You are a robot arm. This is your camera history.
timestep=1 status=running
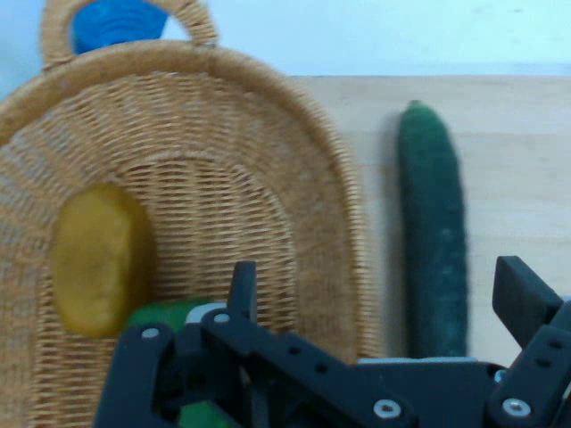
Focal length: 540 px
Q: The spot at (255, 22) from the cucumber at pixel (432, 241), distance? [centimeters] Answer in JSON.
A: {"answer_cm": 20.1}
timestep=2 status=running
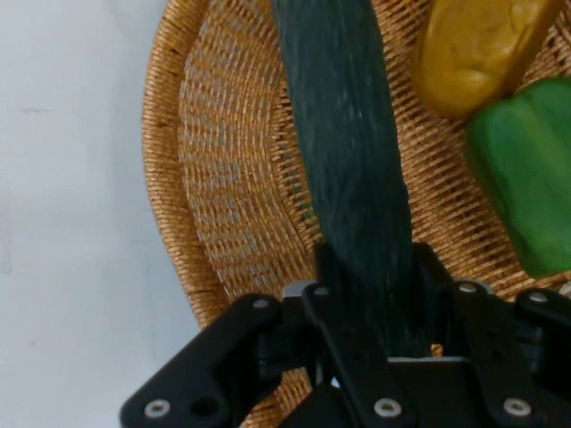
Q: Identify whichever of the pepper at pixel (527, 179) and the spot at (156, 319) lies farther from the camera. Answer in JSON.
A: {"answer": "spot at (156, 319)"}
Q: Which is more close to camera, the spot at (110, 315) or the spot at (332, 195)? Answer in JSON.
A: {"answer": "spot at (332, 195)"}
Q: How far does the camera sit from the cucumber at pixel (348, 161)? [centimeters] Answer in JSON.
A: {"answer_cm": 17.2}
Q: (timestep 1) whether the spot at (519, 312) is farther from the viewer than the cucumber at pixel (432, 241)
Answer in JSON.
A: {"answer": false}
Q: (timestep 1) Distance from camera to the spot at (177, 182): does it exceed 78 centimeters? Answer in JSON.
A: {"answer": false}
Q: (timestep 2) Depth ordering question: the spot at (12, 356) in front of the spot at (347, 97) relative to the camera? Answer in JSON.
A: {"answer": false}
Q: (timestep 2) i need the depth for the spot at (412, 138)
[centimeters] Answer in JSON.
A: {"answer_cm": 27.7}
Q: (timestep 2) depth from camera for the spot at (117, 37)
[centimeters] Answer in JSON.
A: {"answer_cm": 35.1}
